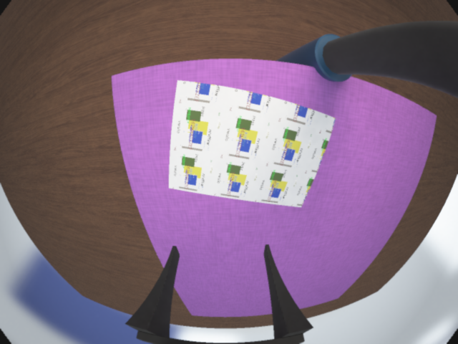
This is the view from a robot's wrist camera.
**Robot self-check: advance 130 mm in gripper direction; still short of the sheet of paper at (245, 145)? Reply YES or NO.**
YES

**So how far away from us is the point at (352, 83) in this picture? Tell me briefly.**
Approximately 244 mm.

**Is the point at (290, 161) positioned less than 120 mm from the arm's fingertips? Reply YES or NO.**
NO

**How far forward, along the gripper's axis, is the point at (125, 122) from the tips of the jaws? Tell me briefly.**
209 mm from the fingertips.

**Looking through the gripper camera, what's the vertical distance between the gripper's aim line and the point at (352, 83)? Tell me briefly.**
Just 152 mm up.

